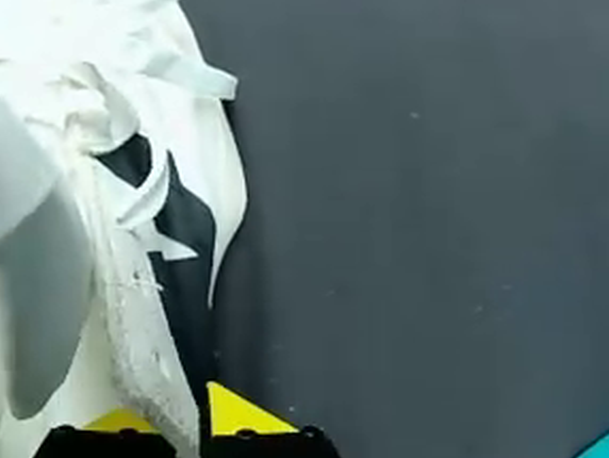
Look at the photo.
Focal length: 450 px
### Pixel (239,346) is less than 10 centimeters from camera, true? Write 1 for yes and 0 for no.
0

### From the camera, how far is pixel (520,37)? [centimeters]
Around 23.7 centimeters.

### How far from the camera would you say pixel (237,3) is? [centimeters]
Depth: 19.8 centimeters.

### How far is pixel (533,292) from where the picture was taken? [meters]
I'd estimate 0.211 meters.

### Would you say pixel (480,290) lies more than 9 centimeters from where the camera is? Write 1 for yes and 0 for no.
1

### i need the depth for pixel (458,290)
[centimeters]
Its depth is about 20.0 centimeters.

